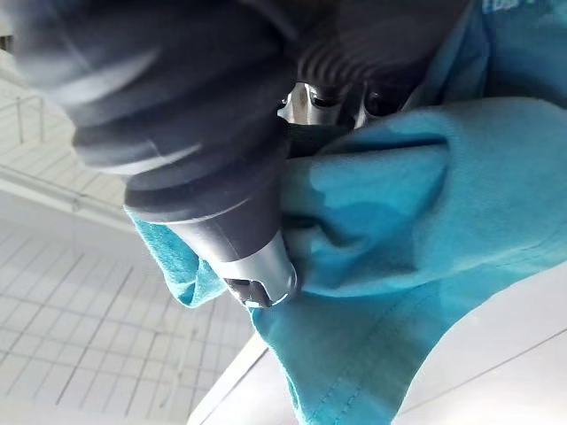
Now find how far the surface at (302, 257) is from the surface at (398, 290). No need to be exact. -> ~6 cm
Is the surface at (302, 257) out past 4.3 cm from the camera? Return a boolean. -> True
How far is the surface at (535, 142) from me, looking through this camera? No need to be exact. -> I'd estimate 9 cm.
In this image, is the surface at (423, 33) over 20 cm away from the camera? Return a boolean. -> False
what depth is the surface at (398, 290) at
No need to be exact. -> The camera is 12 cm from the surface at (398, 290).
Which is further into the scene, the surface at (485, 248) or the surface at (282, 49)? -> The surface at (485, 248) is further away.
Tell me the distance between the camera and the surface at (518, 186). No need to be exact. -> Looks like 10 cm.
